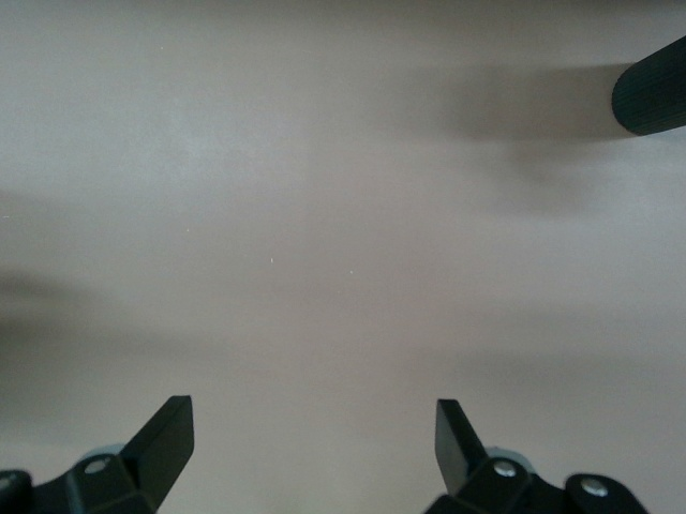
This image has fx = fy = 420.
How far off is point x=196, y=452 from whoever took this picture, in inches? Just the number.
26
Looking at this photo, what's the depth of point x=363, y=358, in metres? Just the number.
0.61
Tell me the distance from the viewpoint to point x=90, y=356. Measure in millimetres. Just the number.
638
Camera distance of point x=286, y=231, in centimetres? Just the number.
60
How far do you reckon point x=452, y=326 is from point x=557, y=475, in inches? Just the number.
11
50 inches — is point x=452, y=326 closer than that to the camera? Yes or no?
yes
